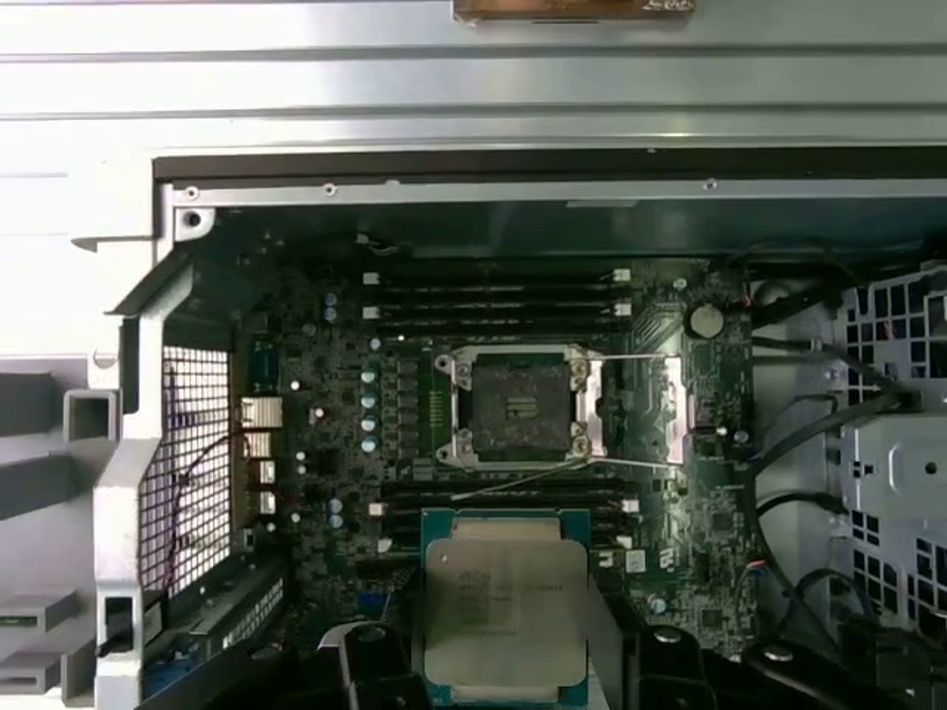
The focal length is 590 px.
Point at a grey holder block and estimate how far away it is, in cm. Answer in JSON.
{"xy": [24, 613], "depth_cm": 34.7}
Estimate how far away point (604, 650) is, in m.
0.13
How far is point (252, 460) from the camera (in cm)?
33.9
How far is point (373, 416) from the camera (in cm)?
35.4
